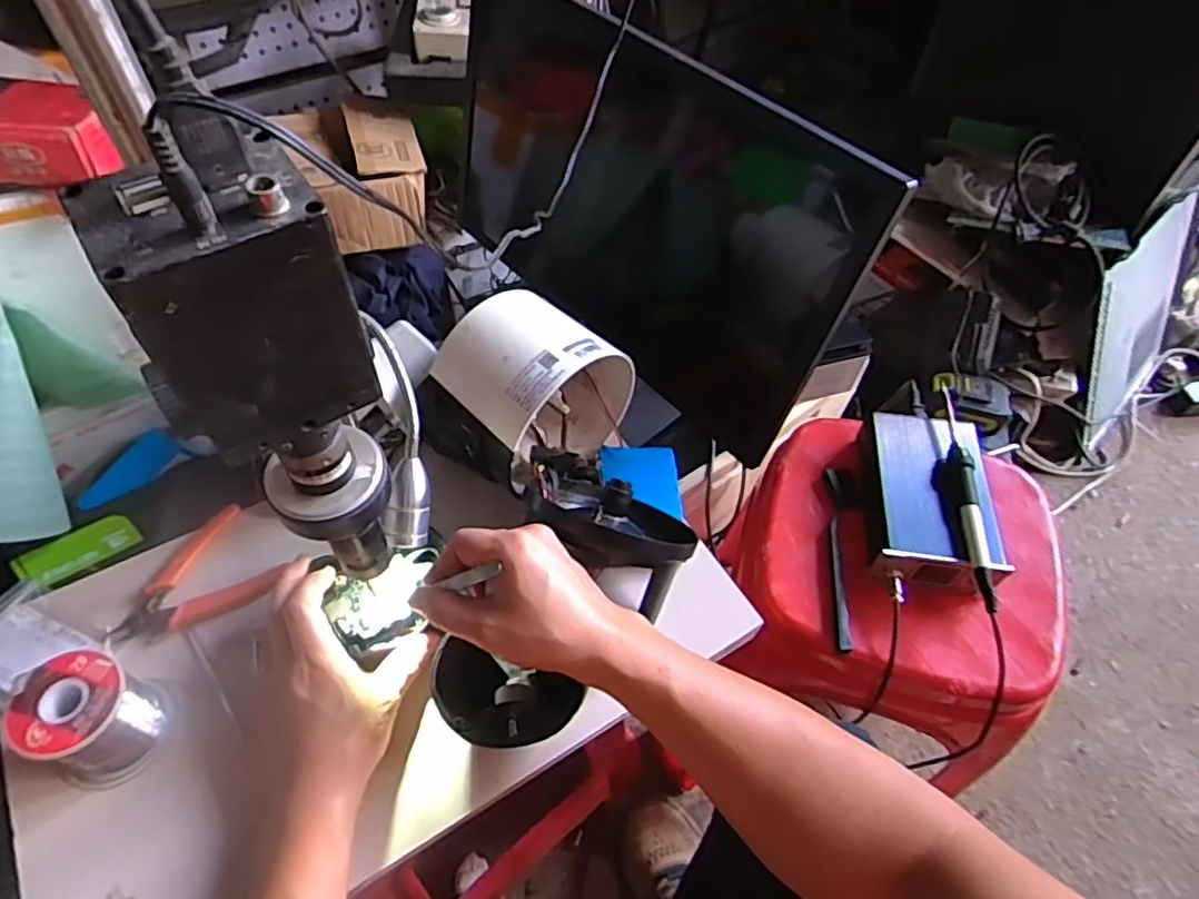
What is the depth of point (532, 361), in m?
0.510
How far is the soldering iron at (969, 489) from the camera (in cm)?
58.3
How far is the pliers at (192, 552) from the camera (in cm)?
51.5
